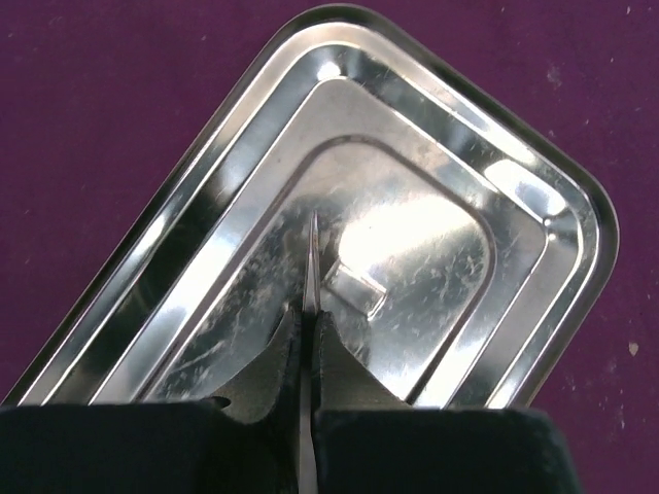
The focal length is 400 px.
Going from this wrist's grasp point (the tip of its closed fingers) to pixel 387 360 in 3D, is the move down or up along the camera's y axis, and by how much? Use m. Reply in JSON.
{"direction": "down", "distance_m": 0.020}

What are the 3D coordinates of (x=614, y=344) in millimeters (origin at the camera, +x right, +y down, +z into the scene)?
(121, 41, 173)

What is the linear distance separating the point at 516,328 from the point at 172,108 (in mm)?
166

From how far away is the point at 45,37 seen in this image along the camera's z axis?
6.08 inches

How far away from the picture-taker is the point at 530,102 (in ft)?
0.558

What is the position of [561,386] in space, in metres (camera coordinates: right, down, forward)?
(0.097, 0.059, 0.171)

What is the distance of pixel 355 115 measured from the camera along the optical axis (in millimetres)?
164

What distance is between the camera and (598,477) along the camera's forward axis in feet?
0.559

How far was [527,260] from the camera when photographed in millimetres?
168

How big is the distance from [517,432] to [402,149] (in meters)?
0.145

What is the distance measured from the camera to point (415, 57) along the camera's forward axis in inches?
6.34

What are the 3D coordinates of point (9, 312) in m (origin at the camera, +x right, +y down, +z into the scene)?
(-0.125, 0.024, 0.152)

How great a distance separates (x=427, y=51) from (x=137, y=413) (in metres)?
0.167

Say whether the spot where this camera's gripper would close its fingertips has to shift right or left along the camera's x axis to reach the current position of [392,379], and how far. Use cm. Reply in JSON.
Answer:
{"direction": "right", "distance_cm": 3.1}

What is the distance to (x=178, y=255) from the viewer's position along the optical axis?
0.157m

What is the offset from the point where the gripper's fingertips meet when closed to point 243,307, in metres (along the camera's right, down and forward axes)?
(-0.028, -0.002, 0.010)

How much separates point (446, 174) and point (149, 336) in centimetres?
13.5

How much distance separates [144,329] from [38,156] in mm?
79

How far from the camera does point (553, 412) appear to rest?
0.170m

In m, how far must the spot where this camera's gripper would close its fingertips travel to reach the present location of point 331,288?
0.017

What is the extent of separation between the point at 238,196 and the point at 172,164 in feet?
0.095

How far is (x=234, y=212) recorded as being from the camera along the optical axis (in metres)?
0.159
